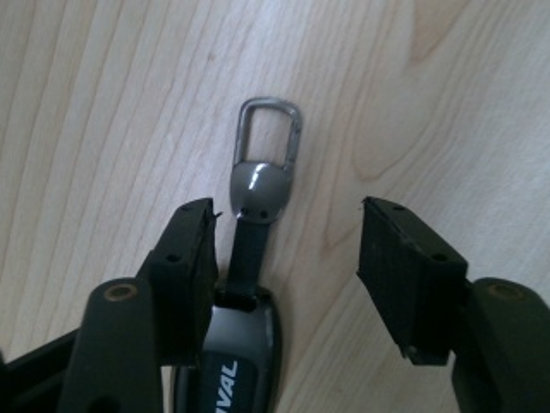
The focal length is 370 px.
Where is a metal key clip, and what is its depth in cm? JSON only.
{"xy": [260, 184], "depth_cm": 13.0}
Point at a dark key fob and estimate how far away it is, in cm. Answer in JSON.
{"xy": [229, 386], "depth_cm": 14.3}
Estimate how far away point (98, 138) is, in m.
0.140
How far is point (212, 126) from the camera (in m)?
0.134
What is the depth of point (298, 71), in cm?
12.7
